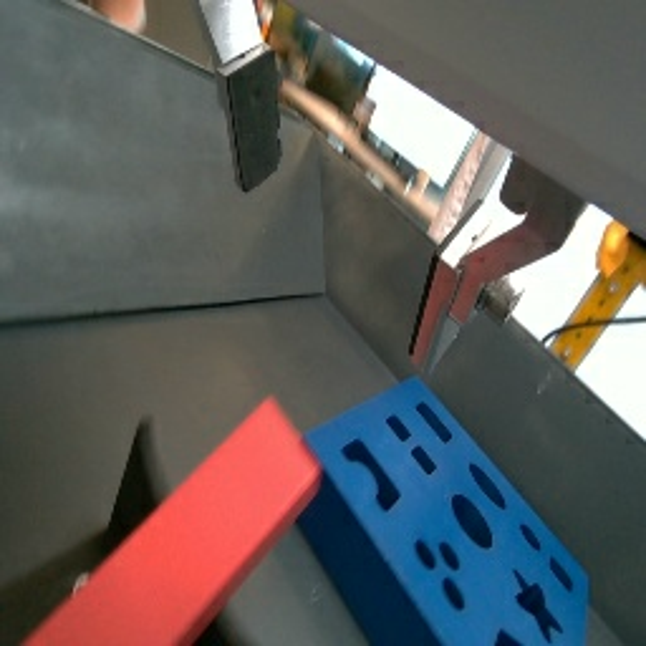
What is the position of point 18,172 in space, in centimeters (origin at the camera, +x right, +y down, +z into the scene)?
(-23.0, -8.7, 30.3)

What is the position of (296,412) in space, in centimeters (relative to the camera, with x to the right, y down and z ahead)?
(-2.0, 7.0, 40.7)

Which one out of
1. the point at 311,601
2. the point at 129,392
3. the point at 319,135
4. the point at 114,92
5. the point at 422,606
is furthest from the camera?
the point at 319,135

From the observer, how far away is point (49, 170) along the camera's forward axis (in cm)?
32.0

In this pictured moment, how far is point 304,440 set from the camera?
0.306 metres

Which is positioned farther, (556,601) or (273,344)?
(273,344)

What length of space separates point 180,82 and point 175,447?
12.17 inches

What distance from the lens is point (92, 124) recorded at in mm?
352

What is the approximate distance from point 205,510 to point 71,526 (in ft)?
0.367

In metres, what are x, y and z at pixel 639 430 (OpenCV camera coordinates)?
(0.416, 0.103, 0.500)

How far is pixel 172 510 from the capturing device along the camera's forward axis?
0.576 ft

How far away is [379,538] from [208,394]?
0.580 feet

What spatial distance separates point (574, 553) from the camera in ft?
1.522

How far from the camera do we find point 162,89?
0.417 meters

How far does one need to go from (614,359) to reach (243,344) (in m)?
0.473

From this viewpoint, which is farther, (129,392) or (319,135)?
(319,135)

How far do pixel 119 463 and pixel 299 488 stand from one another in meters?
0.155

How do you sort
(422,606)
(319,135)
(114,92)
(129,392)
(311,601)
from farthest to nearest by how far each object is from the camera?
(319,135), (114,92), (129,392), (311,601), (422,606)

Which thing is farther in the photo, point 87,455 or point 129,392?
point 129,392

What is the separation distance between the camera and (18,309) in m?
0.295

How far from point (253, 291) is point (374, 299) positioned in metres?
0.193

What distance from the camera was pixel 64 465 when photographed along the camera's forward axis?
25.0 centimetres

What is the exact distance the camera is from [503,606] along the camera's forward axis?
0.298m
